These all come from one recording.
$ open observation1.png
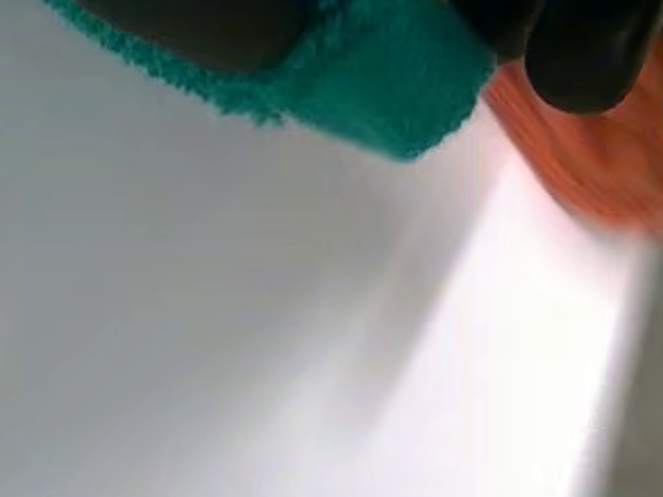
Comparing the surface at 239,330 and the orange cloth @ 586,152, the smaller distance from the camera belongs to the surface at 239,330.
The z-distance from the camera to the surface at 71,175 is one hundred seventy-seven millimetres.
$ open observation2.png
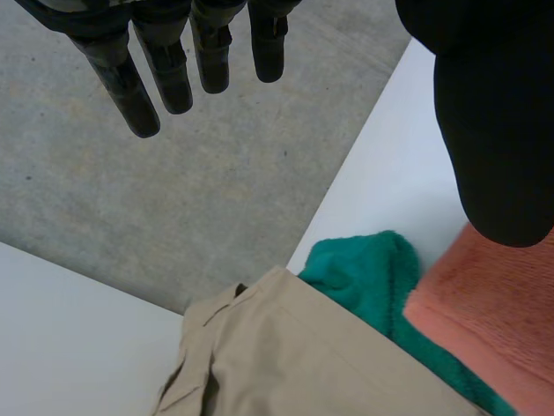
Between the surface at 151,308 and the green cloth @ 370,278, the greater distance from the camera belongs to the surface at 151,308.
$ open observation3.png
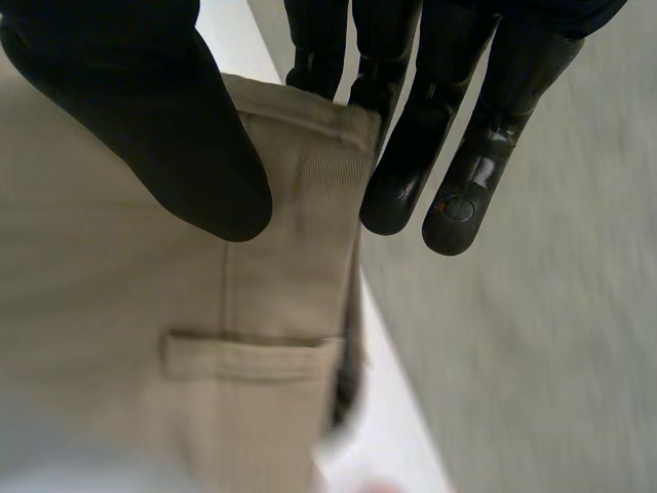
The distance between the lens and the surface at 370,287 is six hundred fifty-five millimetres.
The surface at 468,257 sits five hundred eighty-seven millimetres from the camera.
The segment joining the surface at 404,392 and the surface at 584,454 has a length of two hundred thirty-five millimetres.
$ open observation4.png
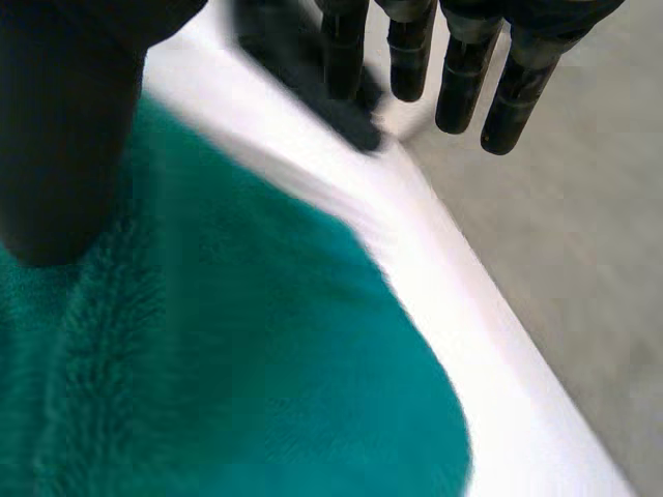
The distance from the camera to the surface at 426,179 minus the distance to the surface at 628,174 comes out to two hundred sixty millimetres.
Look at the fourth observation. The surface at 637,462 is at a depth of five hundred seven millimetres.
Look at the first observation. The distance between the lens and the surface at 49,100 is one hundred seventy-nine millimetres.
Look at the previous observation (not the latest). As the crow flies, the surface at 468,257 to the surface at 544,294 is one hundred ten millimetres.
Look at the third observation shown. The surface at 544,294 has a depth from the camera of five hundred forty millimetres.
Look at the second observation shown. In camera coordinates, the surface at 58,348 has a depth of five hundred millimetres.
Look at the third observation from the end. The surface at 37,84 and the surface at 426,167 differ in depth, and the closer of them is the surface at 426,167.
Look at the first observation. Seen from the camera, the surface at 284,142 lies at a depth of two hundred ten millimetres.
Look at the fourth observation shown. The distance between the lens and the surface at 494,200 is seven hundred thirty-eight millimetres.
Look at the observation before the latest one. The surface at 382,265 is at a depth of six hundred forty-seven millimetres.
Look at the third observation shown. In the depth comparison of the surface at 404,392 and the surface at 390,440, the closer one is the surface at 390,440.
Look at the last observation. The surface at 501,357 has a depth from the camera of four hundred seventy-three millimetres.
